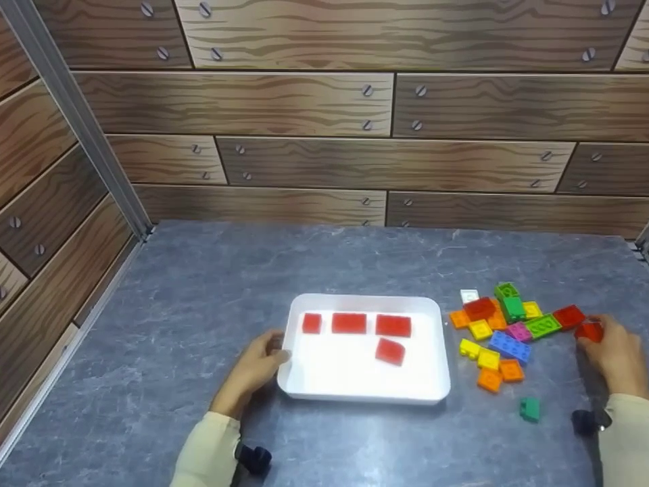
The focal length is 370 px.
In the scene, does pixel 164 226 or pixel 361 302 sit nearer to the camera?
pixel 361 302

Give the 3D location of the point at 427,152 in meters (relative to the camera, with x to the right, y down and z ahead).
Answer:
(0.206, -0.181, 0.713)

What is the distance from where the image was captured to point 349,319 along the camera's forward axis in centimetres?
67.6

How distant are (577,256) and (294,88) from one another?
2.244 ft

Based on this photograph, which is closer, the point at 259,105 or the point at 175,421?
the point at 175,421

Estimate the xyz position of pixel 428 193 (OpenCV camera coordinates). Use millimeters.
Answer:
(227, -110, 784)

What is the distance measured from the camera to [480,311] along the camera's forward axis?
66.6 cm

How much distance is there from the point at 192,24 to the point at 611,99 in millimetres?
715

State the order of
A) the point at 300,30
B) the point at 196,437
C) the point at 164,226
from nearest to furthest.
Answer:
the point at 196,437
the point at 300,30
the point at 164,226

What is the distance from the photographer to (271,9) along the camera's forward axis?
0.57 meters

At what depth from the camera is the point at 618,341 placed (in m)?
0.52

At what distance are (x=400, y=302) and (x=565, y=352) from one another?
297mm

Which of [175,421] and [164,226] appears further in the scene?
[164,226]

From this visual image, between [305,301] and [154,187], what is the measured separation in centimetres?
46.1

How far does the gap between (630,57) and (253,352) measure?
0.76 m

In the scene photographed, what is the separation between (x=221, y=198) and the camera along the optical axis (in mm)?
869

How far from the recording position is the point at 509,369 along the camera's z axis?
1.946 feet

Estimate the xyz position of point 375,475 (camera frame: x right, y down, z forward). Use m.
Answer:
(0.071, 0.323, 0.516)

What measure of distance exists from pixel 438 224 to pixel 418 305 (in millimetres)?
253

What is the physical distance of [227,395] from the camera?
51.9 cm

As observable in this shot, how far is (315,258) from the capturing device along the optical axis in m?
0.81

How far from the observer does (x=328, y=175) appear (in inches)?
30.79

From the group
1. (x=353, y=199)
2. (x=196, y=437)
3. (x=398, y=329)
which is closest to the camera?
(x=196, y=437)
